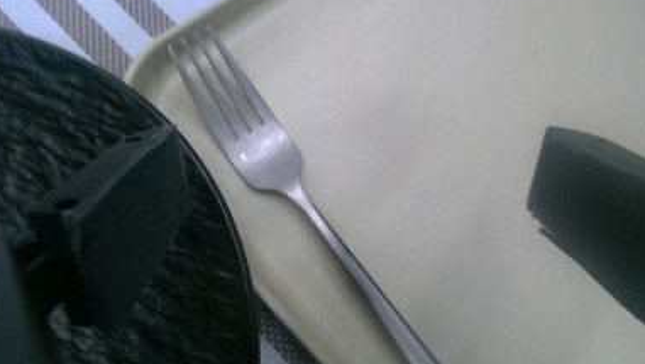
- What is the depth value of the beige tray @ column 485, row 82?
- 161 millimetres
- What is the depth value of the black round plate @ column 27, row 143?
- 117 millimetres
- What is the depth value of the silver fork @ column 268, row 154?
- 138 millimetres
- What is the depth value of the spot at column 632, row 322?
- 143 millimetres
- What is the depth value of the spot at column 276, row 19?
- 154 millimetres
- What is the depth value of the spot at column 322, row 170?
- 141 millimetres
